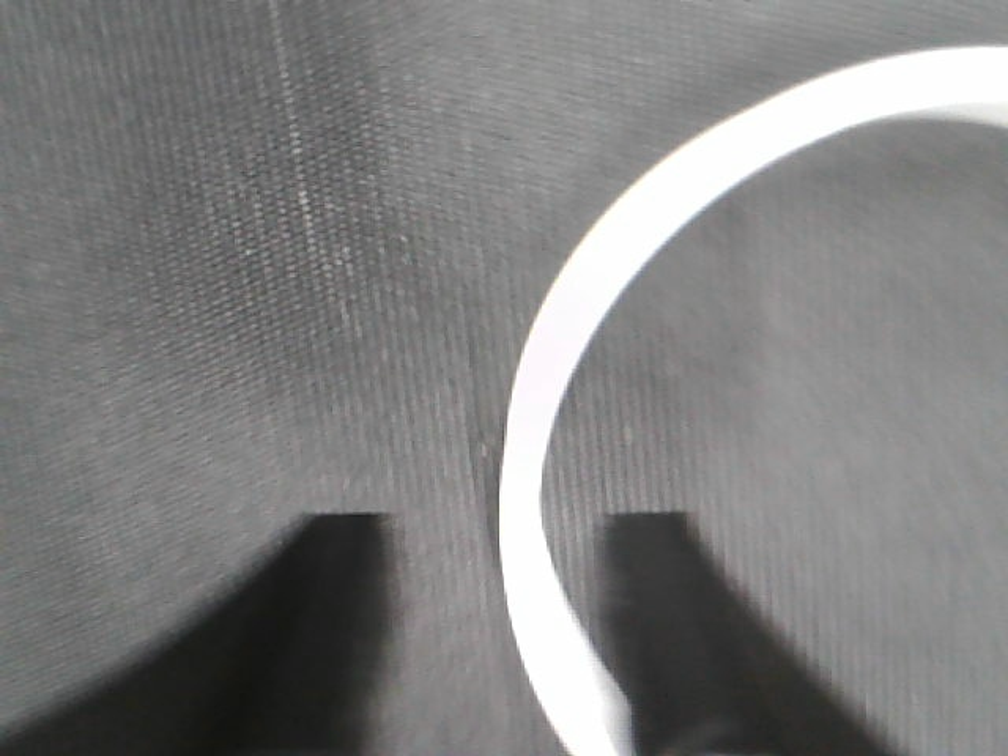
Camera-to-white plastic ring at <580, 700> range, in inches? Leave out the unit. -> 5.7
